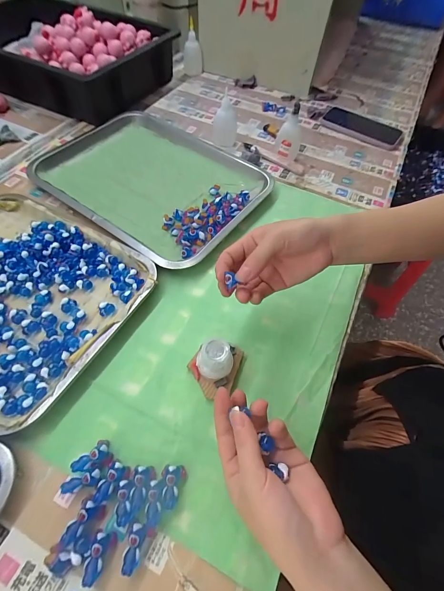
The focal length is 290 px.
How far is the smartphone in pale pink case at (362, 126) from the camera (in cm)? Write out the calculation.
Endpoints: (324, 115), (400, 143)
Actual span ≈ 17.1 cm
Span in the image = sqrt((400 - 324)^2 + (143 - 115)^2) = 81 px
Depth = focal length * actual span / span in the image = 290 * 17.1 / 81 = 61.2 cm
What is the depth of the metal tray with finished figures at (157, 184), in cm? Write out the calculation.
Endpoints: (28, 166), (273, 187)
Actual span ≈ 41.9 cm
Span in the image = sqrt((273 - 28)^2 + (187 - 166)^2) = 246 px
Depth = focal length * actual span / span in the image = 290 * 41.9 / 246 = 49.4 cm
